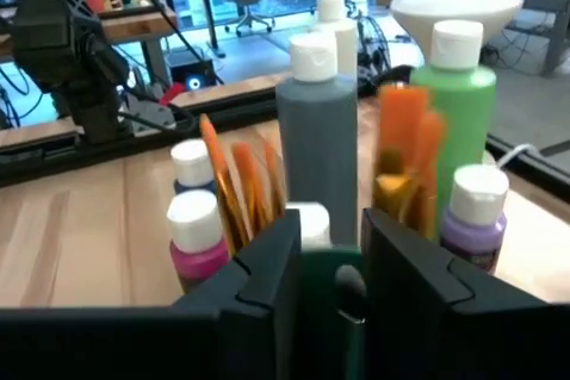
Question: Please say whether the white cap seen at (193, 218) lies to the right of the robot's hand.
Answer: no

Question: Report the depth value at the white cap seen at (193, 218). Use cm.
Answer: Its depth is about 18.9 cm.

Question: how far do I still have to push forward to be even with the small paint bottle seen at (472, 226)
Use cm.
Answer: Close to 8.0 cm.

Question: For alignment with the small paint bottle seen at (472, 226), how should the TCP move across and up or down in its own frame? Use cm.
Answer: You'd move 7.8 cm to the right and 4.6 cm down.

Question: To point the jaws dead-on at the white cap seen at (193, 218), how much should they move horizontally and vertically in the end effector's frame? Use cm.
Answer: The in-plane displacement from the gripper axis to the white cap seen at (193, 218) amounts to 6.4 cm to the left and 3.7 cm down.

